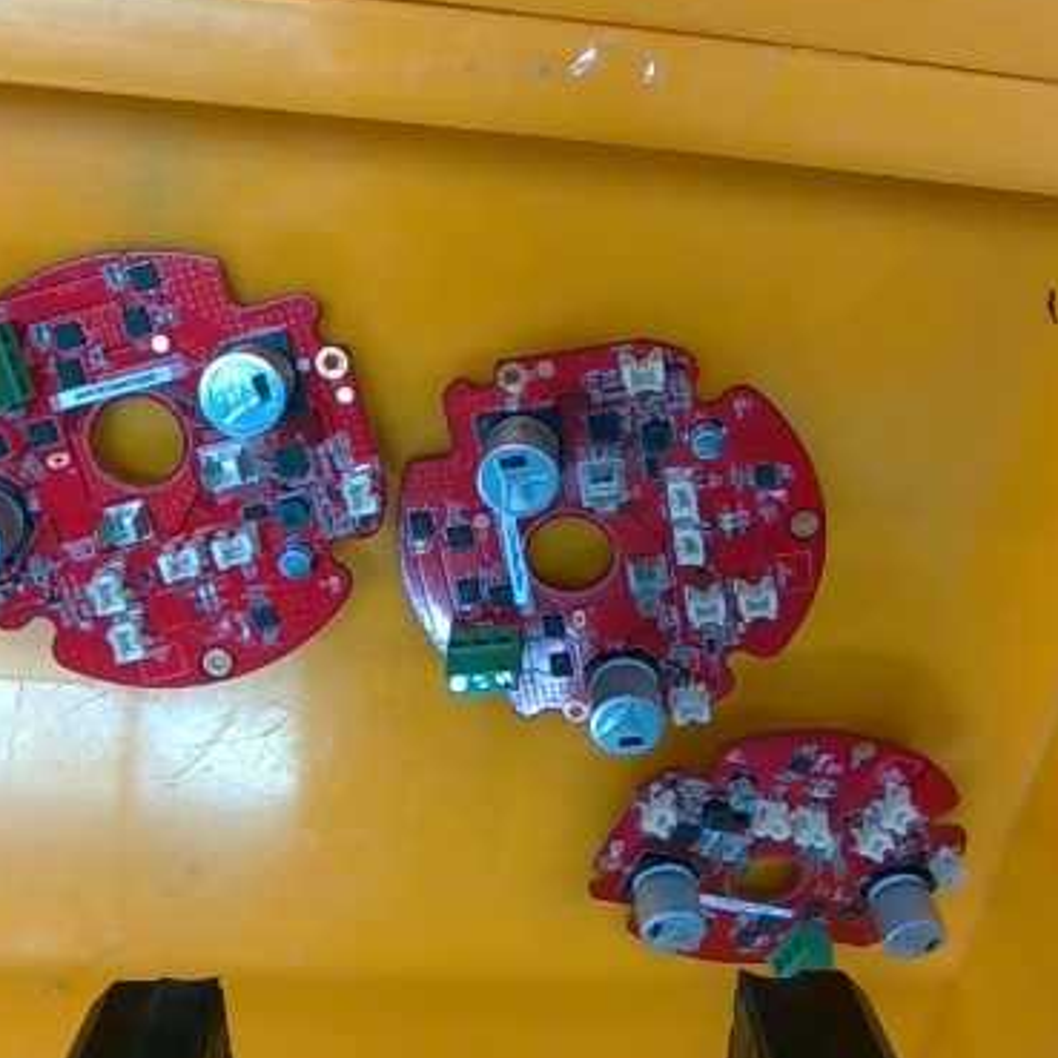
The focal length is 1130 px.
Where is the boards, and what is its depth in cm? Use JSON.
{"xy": [603, 523], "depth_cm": 24.2}
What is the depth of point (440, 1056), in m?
0.322
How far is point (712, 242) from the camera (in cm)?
22.6
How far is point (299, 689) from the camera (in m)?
0.265
